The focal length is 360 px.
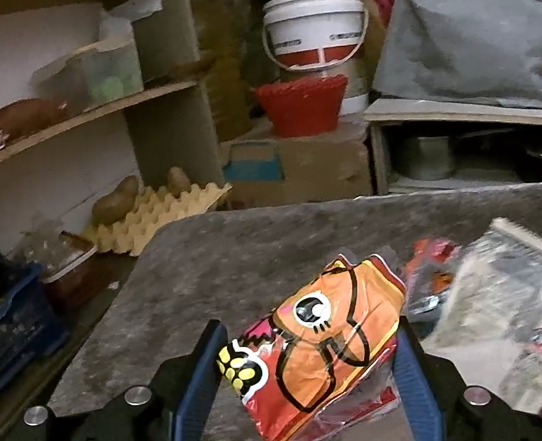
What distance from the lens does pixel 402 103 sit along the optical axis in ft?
2.854

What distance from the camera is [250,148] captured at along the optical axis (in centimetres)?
83.4

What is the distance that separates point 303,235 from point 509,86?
0.682 m

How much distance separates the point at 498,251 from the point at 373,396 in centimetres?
12.7

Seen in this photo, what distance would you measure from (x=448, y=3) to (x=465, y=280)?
2.682ft

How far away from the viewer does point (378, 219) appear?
42.3cm

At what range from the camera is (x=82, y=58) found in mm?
540

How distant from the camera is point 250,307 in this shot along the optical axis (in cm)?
33.5

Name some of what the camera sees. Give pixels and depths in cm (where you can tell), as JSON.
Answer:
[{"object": "orange snack wrapper", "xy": [322, 350], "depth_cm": 9.9}, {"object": "egg tray", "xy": [159, 215]}]

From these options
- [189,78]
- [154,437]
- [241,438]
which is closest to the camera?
[154,437]

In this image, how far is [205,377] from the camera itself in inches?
3.55

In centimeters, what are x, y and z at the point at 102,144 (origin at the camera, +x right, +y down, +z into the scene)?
(-42.8, -19.4, 83.4)

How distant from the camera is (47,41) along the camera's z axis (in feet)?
2.051

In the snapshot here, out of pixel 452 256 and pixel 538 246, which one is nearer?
pixel 538 246

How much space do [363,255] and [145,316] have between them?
0.782 feet

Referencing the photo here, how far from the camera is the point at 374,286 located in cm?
10.8

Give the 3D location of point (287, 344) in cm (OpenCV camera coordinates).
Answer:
(0.4, 3.6, 10.0)

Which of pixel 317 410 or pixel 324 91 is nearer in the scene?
pixel 317 410
